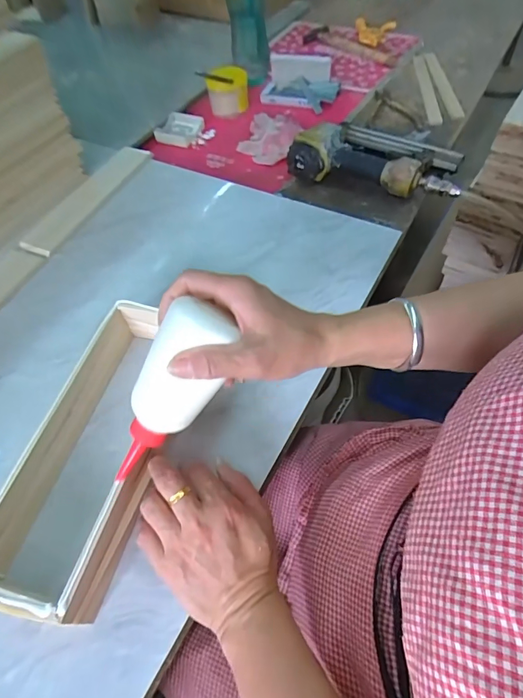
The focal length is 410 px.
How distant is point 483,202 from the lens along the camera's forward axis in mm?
621

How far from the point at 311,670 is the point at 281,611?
0.141ft

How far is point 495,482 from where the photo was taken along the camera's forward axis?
0.172 metres

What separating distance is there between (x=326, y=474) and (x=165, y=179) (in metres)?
0.522

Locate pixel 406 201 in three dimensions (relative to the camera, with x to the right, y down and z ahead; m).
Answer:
(0.216, -0.219, 0.602)

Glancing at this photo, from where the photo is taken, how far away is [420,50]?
2.964 feet

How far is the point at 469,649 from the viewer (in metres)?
0.149

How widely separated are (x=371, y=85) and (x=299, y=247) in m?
0.524

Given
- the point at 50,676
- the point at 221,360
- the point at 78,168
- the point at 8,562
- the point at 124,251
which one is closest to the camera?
the point at 221,360

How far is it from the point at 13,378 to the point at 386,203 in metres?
0.557

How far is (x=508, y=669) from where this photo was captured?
0.137 m

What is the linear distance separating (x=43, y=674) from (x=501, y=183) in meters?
0.765

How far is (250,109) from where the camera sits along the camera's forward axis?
82.0cm

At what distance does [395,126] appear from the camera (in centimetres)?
74.0

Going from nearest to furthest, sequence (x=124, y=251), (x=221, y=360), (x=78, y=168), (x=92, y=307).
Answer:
(x=221, y=360) → (x=92, y=307) → (x=124, y=251) → (x=78, y=168)

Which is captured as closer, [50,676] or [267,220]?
[50,676]

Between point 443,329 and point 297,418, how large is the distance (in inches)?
6.50

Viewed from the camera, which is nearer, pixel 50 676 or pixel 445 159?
pixel 50 676

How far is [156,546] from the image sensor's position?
316 mm

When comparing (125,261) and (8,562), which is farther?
(125,261)

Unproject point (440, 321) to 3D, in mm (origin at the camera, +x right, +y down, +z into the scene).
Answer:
(141, -22, 320)

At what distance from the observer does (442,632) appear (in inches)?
6.36

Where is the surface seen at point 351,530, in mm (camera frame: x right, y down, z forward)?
(81, 163, 363)
